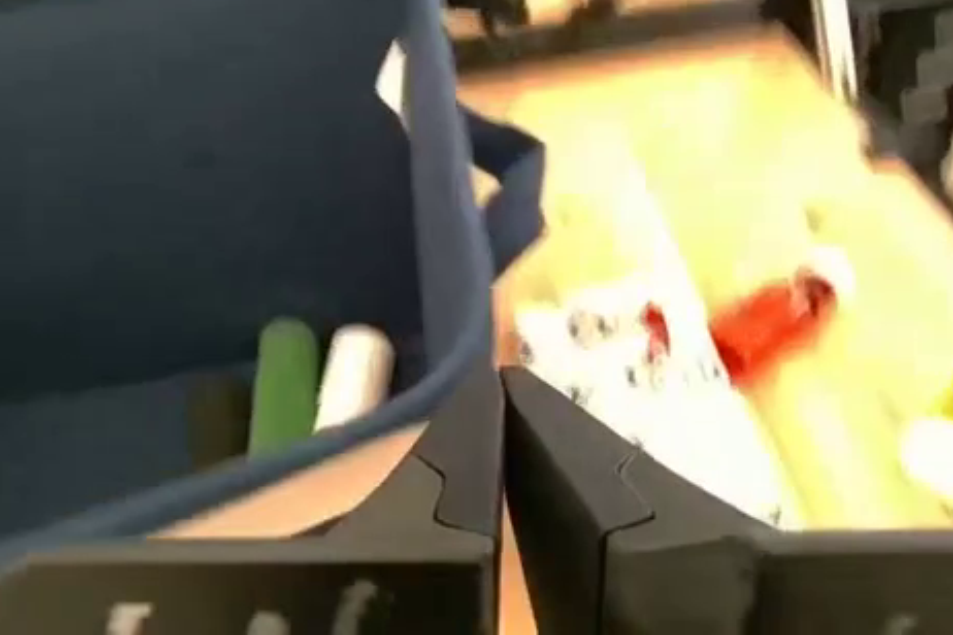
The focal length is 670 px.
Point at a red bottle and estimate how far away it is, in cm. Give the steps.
Position in the image: (774, 322)
Edges: (768, 286), (804, 344)
Apparent size = √((804 - 768)² + (344 - 286)²) = 68 px
True size ≈ 3.9 cm
Depth = focal length × true size / apparent size = 670 × 3.9 / 68 = 38.4 cm
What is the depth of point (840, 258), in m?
0.43
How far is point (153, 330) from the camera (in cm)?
42.7
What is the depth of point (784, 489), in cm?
34.7
